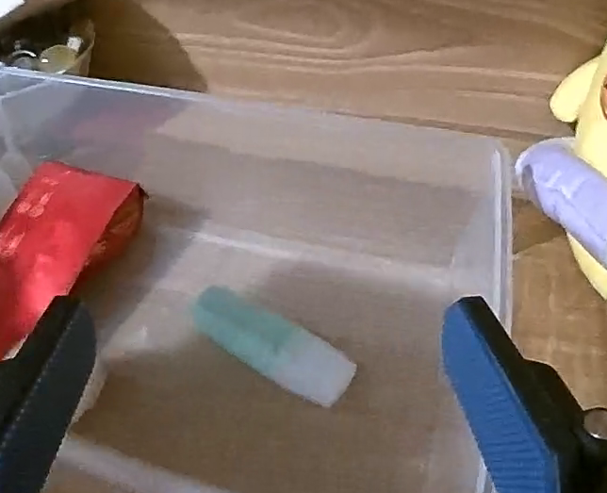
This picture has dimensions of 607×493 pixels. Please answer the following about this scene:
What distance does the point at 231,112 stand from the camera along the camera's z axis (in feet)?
0.778

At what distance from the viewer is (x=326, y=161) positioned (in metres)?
0.246

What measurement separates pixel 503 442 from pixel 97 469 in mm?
169

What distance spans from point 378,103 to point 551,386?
11.27 inches

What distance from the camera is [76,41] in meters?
0.300

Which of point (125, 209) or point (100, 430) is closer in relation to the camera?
point (100, 430)

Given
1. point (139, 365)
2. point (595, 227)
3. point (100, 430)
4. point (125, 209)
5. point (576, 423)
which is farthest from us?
point (125, 209)

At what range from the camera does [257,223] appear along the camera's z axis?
0.930 feet

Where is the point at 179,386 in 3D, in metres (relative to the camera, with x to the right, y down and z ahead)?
(-0.050, 0.058, 0.231)

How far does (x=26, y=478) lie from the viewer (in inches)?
2.94

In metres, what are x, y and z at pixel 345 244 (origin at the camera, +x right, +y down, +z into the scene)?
(0.020, -0.001, 0.279)

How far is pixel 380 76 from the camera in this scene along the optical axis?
33.8 cm

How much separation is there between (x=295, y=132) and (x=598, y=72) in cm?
14.6

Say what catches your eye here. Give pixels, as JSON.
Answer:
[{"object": "clear bin", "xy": [475, 279]}]

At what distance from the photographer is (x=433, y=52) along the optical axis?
1.049 feet

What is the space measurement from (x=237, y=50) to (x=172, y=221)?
124mm

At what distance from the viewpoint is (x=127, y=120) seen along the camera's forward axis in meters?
0.255
